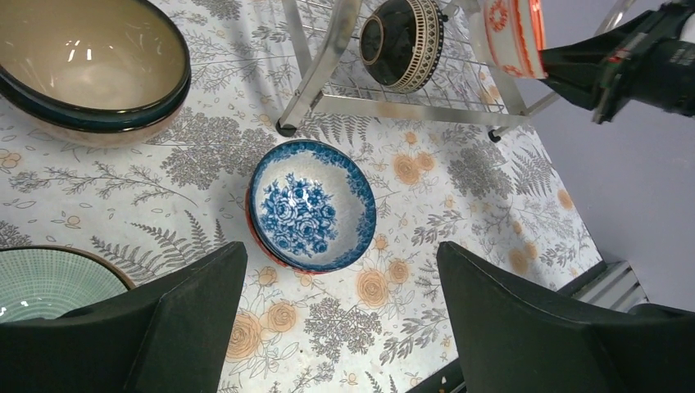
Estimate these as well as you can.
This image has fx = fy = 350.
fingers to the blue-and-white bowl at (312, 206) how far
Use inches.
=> 8.1
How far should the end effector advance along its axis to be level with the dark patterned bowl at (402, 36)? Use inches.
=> 11.6
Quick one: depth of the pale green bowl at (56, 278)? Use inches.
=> 8.3
